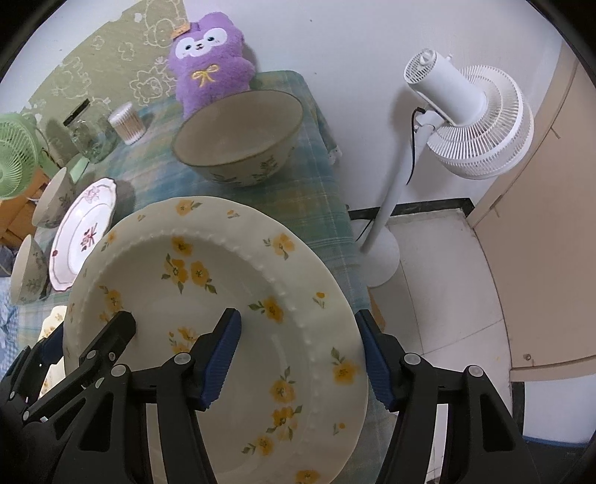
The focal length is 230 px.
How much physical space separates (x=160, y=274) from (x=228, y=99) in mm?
198

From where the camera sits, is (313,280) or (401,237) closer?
(313,280)

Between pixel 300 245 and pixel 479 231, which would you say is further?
pixel 479 231

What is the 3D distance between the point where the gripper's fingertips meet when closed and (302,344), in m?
0.031

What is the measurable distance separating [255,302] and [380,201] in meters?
0.888

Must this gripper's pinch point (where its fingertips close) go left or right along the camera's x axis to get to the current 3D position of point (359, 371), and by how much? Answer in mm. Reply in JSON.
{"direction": "right", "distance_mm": 27}

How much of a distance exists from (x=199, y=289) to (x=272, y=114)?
0.601 feet

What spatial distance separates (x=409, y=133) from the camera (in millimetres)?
563

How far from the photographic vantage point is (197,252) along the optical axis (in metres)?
0.123

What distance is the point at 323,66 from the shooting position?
0.371 meters

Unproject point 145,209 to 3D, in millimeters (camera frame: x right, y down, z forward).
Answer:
(-99, -30, 125)

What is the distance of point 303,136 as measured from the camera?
0.256 metres

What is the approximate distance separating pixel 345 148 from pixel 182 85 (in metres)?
0.484

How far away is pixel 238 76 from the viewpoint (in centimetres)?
27.1

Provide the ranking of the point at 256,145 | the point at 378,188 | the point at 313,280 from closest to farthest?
the point at 313,280 → the point at 256,145 → the point at 378,188

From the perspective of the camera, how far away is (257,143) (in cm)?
21.6

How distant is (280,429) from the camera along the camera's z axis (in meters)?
0.096

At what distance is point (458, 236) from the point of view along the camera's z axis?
0.941m

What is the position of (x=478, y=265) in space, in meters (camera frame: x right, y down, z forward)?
(0.899, 0.049, 0.870)

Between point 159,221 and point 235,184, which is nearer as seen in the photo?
point 159,221

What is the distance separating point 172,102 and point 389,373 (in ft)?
1.839

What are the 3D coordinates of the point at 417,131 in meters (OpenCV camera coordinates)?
(0.253, -0.260, 0.383)

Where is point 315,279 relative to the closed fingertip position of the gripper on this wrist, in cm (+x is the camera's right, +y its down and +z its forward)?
(0.8, -2.5, -2.3)

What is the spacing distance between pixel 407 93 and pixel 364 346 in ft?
2.051

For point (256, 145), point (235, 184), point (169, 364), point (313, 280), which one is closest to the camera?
point (169, 364)

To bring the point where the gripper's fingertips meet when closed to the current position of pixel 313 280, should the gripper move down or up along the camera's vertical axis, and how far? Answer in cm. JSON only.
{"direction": "up", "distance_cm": 2.5}

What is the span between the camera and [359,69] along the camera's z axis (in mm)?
379
